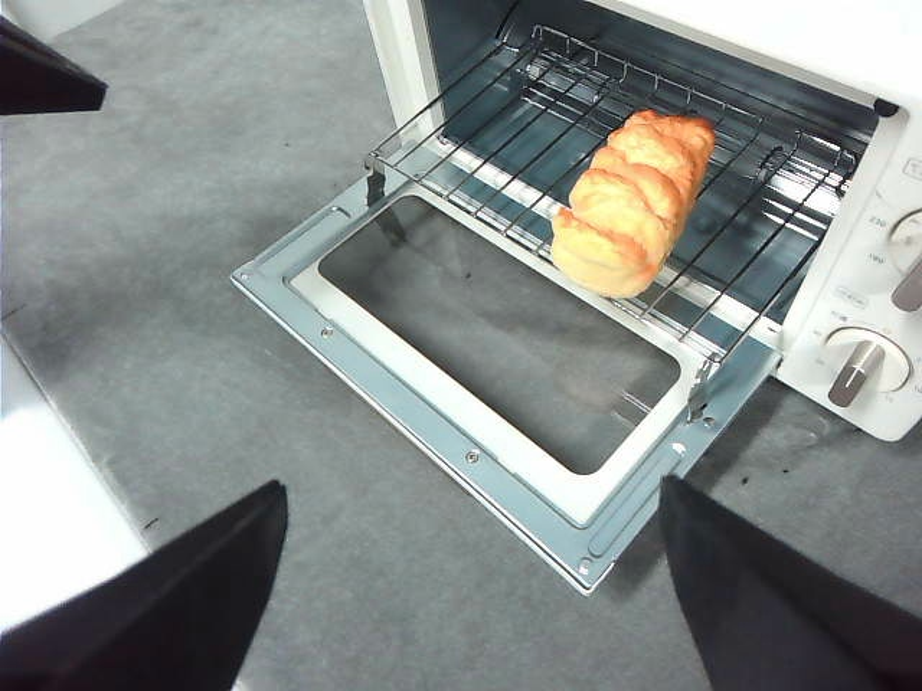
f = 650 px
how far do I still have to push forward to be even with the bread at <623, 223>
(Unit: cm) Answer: 19.8 cm.
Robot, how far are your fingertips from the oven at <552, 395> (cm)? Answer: 27.5 cm.
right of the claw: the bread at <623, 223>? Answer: Yes.
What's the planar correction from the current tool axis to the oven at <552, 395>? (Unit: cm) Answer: 4.8 cm right / 10.0 cm down.
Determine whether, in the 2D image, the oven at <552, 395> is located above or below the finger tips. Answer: Above.
